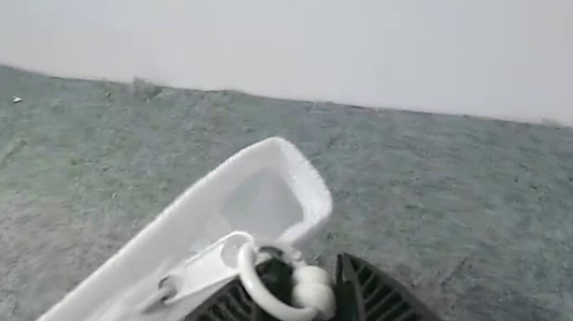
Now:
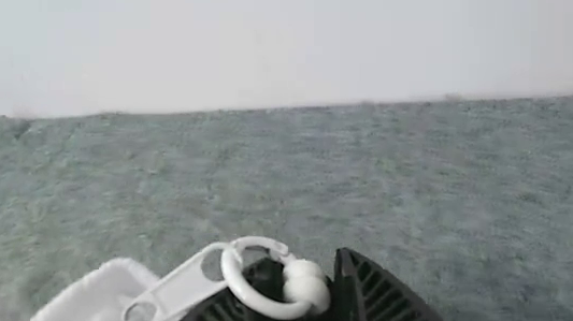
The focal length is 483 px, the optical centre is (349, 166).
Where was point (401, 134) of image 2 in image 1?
[497, 147]
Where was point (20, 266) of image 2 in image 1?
[148, 206]
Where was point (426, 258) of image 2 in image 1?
[513, 256]
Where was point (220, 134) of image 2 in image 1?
[328, 123]
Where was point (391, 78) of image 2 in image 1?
[493, 96]
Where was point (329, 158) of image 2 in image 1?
[427, 158]
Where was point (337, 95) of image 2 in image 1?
[438, 104]
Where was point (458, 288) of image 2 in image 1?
[540, 287]
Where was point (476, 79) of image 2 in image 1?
out of view
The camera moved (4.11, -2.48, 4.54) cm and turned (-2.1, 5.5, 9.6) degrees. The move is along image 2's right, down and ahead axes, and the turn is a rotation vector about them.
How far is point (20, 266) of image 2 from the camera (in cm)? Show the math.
Same point in image 1: (148, 206)
Lens distortion: small
Without the rotation = (148, 206) rotated by (2.1, -5.5, -9.6) degrees = (101, 228)
Shift in x = 101 - 20 = 81 px
Pixels from centre = 101 - 349 = -248 px
Depth = (focal length · move right - pixels from centre · move ahead) / shift = (483 · 4.11 - (-248) · 4.54) / 81 = (1985.13 - (-1125.92)) / 81 = 3111.05 / 81 = 38.4 cm
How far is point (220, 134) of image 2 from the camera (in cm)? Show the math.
Same point in image 1: (328, 123)
Lens distortion: small
Without the rotation = (328, 123) rotated by (2.1, -5.5, -9.6) degrees = (273, 113)
Shift in x = 273 - 220 = 53 px
Pixels from centre = 273 - 349 = -76 px
Depth = (focal length · move right - pixels from centre · move ahead) / shift = (483 · 4.11 - (-76) · 4.54) / 53 = (1985.13 - (-345.04)) / 53 = 2330.17 / 53 = 44.0 cm
